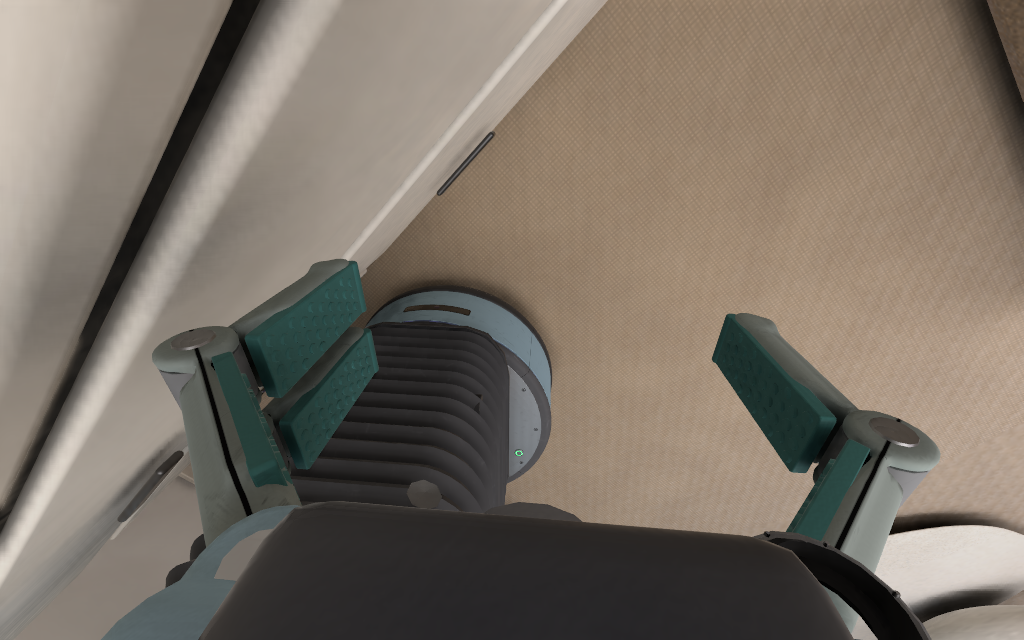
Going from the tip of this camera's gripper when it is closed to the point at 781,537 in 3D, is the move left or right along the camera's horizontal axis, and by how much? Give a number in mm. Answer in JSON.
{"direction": "right", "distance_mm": 22}

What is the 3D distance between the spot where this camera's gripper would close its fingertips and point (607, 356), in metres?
0.917

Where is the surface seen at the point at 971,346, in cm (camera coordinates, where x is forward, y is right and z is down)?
(90.7, 109.4, 6.3)

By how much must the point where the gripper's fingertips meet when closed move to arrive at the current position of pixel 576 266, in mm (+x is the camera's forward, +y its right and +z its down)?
(763, 142, -128)

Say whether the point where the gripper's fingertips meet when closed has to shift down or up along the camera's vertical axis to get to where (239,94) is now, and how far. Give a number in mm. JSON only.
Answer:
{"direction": "up", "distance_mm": 51}

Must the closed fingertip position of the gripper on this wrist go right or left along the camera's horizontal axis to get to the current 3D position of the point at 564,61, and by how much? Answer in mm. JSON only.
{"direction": "right", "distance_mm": 87}

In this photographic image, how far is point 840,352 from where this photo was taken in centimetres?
94.5

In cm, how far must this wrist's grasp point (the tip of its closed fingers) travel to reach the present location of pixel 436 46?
10.9

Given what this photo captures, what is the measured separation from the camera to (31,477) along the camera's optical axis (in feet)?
0.541

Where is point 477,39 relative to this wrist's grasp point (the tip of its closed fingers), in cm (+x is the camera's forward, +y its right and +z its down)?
(4.3, -2.5, -13.2)

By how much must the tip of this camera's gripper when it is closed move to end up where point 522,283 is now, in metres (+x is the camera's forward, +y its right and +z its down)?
(0.796, 0.016, -0.091)

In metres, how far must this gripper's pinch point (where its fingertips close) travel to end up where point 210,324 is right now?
0.153

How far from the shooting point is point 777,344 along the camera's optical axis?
10.6 cm

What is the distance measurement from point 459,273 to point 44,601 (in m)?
0.854

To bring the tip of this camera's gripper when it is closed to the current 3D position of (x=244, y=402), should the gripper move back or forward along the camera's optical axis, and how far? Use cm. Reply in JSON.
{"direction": "back", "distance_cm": 6.6}

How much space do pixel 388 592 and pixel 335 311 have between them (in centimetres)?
10.8

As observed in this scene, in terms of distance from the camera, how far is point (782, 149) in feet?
2.428

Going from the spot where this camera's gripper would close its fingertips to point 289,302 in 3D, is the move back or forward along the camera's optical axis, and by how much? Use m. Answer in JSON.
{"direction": "back", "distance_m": 0.035}

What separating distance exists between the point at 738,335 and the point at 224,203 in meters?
0.149

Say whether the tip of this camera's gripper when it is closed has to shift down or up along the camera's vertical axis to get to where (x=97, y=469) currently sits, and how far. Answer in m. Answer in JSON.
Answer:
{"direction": "down", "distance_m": 0.080}
